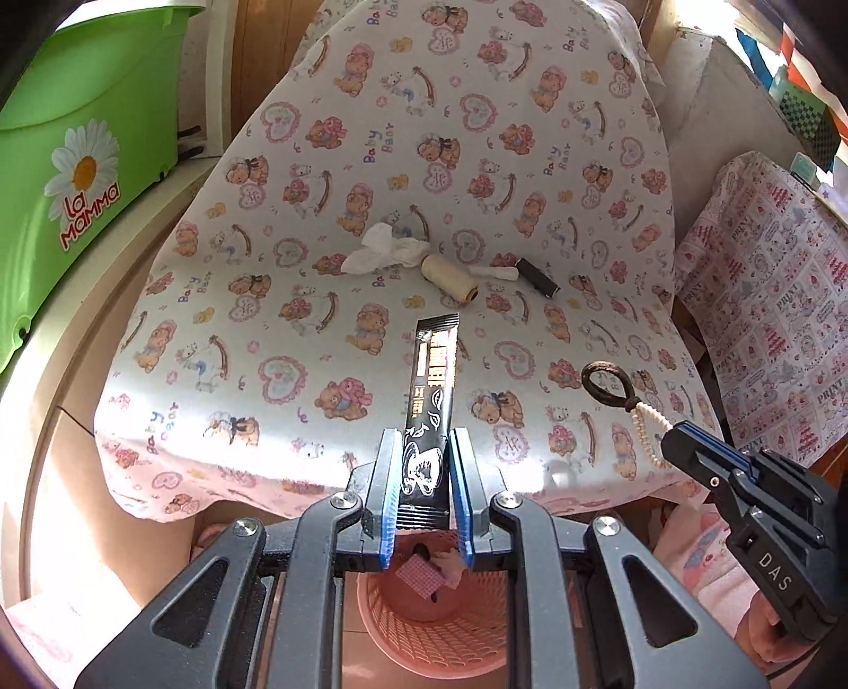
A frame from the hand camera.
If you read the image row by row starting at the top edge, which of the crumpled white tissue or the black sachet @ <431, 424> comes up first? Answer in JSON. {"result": "the crumpled white tissue"}
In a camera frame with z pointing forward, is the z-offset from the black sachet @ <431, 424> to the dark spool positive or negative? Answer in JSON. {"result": "positive"}
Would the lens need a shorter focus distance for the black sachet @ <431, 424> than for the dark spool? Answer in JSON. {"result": "yes"}
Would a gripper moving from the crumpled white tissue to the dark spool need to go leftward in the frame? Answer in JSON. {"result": "no"}
